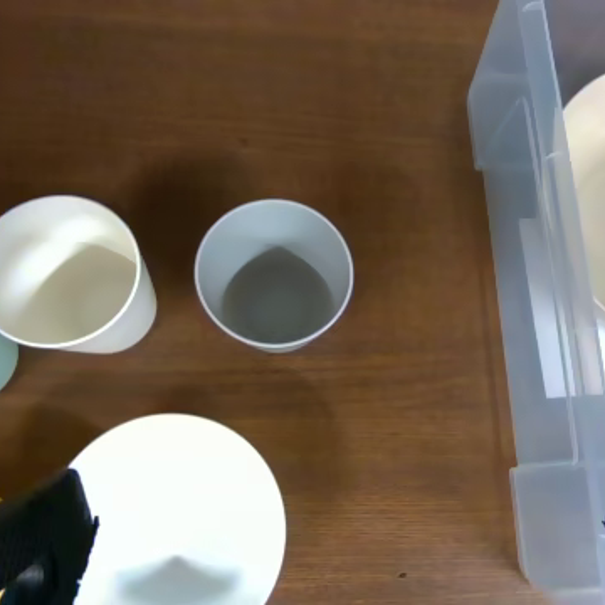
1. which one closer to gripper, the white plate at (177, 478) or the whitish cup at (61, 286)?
The white plate.
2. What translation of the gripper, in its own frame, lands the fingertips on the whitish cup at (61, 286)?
17.5 cm to the left; 6.0 cm down; 22.2 cm forward.
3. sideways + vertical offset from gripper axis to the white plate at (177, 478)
10.1 cm to the left; 15.2 cm down.
